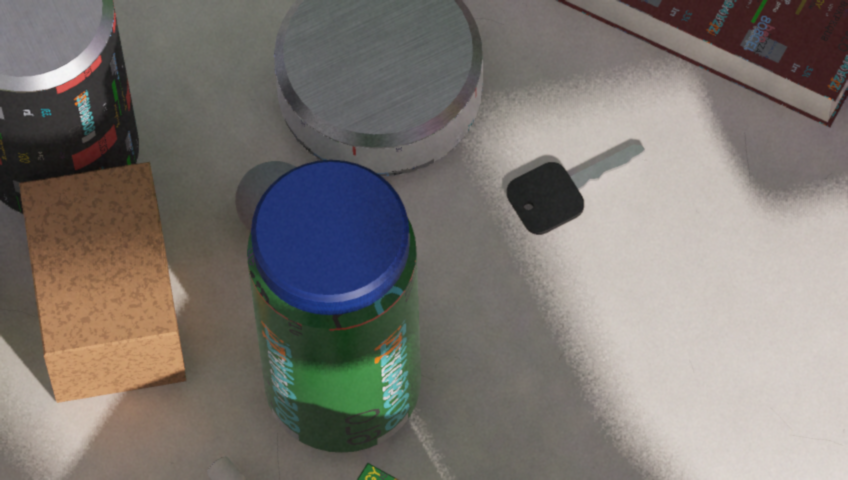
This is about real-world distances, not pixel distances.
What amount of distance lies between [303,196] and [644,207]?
0.208 metres

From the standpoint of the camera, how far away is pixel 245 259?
1448 millimetres

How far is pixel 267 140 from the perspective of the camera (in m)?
1.471

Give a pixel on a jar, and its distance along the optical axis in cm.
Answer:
(336, 305), 128.4 cm

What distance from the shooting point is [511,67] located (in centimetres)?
148.4

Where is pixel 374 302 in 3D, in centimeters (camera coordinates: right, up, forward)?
(-1.8, -2.3, 129.6)

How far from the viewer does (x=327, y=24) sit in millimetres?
1454

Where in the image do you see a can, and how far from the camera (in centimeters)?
(379, 79), 144.3 centimeters

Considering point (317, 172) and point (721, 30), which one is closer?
point (317, 172)

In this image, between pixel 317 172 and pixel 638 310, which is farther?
pixel 638 310

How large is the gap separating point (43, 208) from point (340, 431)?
0.147 m

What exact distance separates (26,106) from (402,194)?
0.177 metres

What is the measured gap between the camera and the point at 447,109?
1438mm

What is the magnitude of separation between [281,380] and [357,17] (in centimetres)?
17.4

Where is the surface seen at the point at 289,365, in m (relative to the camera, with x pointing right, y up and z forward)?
(-0.051, -0.047, 1.340)

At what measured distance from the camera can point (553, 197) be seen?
4.774 feet

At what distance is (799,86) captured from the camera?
4.780ft

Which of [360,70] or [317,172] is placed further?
[360,70]

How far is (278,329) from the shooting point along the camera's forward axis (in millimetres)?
1314
